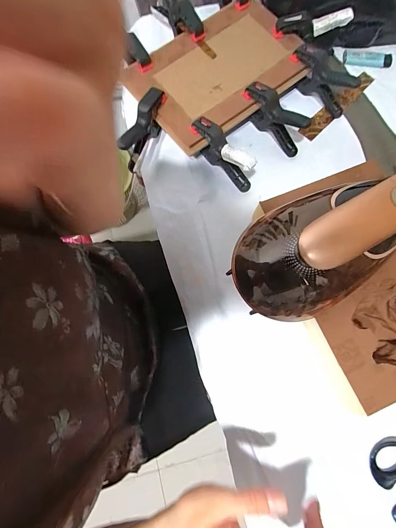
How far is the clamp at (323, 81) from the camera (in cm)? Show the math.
Edge pixels: (300, 45), (356, 88)
Physical span ≈ 10.4 cm
Span in the image = √((356 − 300)² + (88 − 45)²) = 71 px
Focal length ≈ 280 px
Depth = focal length × physical span ÷ span in the image = 280 × 10.4 ÷ 71 = 41.0 cm
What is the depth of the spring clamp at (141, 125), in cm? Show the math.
Edge pixels: (166, 97), (128, 166)
Physical span ≈ 11.2 cm
Span in the image = √((166 − 128)² + (166 − 97)²) = 79 px
Depth = focal length × physical span ÷ span in the image = 280 × 11.2 ÷ 79 = 39.7 cm
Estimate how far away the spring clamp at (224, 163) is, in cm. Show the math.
Edge pixels: (202, 117), (242, 192)
Physical span ≈ 11.6 cm
Span in the image = √((242 − 202)² + (192 − 117)²) = 85 px
Depth = focal length × physical span ÷ span in the image = 280 × 11.6 ÷ 85 = 38.2 cm
